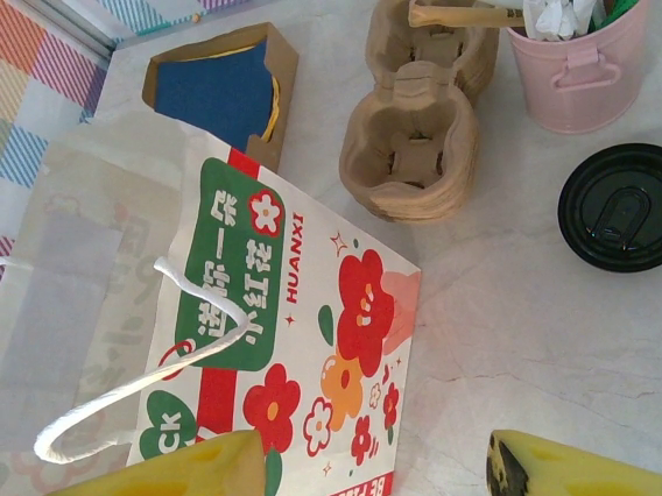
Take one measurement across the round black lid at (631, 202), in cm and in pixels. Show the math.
True span ~ 8.9 cm
Opposite edges: (631, 143), (631, 271)
Span in pixels = 271 - 143 = 128 px
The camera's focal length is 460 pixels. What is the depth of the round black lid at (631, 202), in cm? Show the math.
Depth = focal length * true span / span in pixels = 460 * 8.9 / 128 = 32.0 cm
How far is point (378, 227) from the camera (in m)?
0.458
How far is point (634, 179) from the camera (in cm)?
33.1
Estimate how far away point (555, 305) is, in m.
0.365
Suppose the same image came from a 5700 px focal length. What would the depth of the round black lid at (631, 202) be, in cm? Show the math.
Depth = focal length * true span / span in pixels = 5700 * 8.9 / 128 = 396.3 cm
